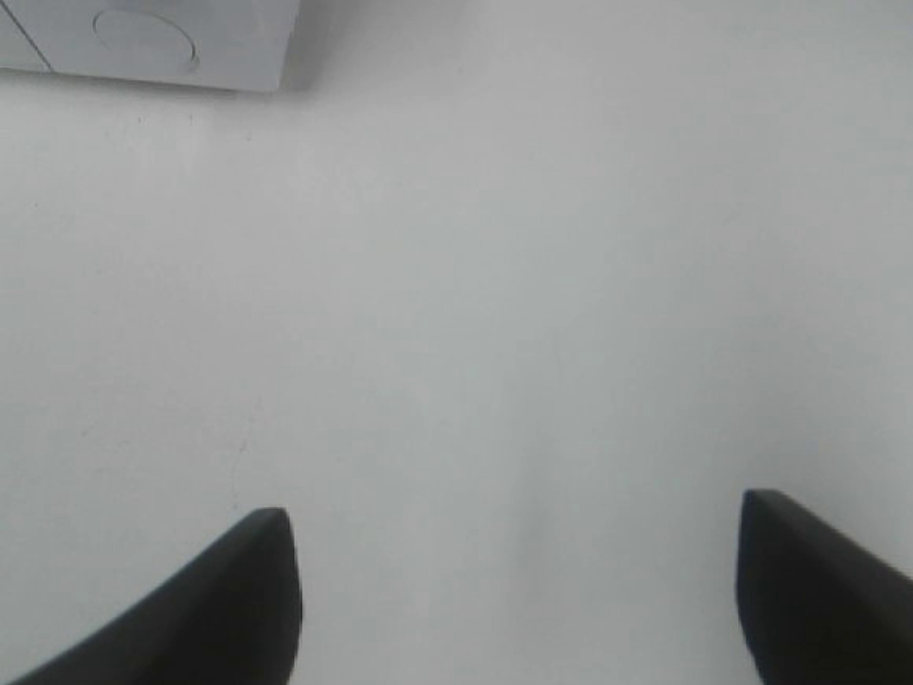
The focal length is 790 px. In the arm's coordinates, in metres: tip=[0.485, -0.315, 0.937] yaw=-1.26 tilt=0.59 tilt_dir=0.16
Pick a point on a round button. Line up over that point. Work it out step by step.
Round button: at (148, 43)
Going straight down, the gripper lands at: (439, 536)
Offset right in the image: about -0.115 m
Offset up in the image: about 0.180 m
Image right, in the arm's axes = (cos(yaw), sin(yaw)) = (cos(-1.26), sin(-1.26)) = (0.306, -0.952)
Image up, in the arm's axes = (-sin(yaw), cos(yaw)) = (0.952, 0.306)
Move = offset right * image right + offset up * image up = -0.115 * (0.306, -0.952) + 0.180 * (0.952, 0.306) = (0.136, 0.165) m
Target = tip + move = (0.485, -0.315) + (0.136, 0.165) = (0.621, -0.150) m
Length of the move = sqrt(0.136^2 + 0.165^2) = 0.214 m
Lined up to begin with (within 0.02 m)? 0.214 >= 0.02, so no
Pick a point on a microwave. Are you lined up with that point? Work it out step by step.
Microwave: at (200, 43)
Going straight down, the gripper lands at: (439, 536)
Offset right in the image: about -0.094 m
Offset up in the image: about 0.178 m
Image right, in the arm's axes = (cos(yaw), sin(yaw)) = (cos(-1.26), sin(-1.26)) = (0.306, -0.952)
Image up, in the arm's axes = (-sin(yaw), cos(yaw)) = (0.952, 0.306)
Move = offset right * image right + offset up * image up = -0.094 * (0.306, -0.952) + 0.178 * (0.952, 0.306) = (0.141, 0.144) m
Target = tip + move = (0.485, -0.315) + (0.141, 0.144) = (0.626, -0.171) m
Length of the move = sqrt(0.141^2 + 0.144^2) = 0.202 m
Lined up (within 0.02 m)? 0.202 >= 0.02, so no
